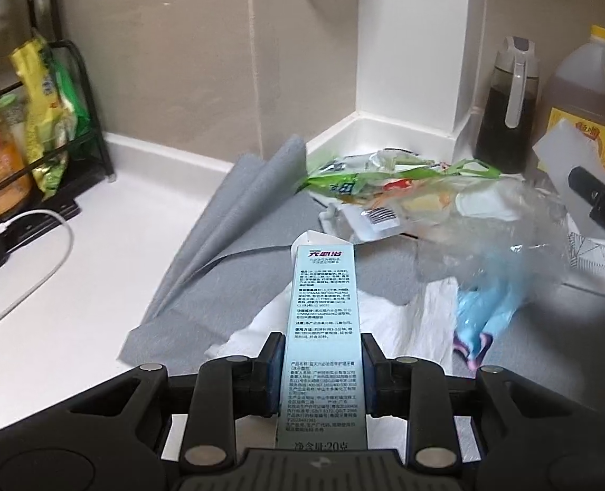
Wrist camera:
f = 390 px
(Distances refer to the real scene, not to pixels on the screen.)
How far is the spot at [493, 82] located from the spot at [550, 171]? 28.6cm
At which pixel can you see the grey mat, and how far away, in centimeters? [250, 210], 38.1cm
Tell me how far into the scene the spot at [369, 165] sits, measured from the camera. 44.6cm
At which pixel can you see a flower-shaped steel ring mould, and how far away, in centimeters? no flower-shaped steel ring mould in this image
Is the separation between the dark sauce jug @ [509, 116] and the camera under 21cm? no
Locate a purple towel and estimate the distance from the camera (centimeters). purple towel not found
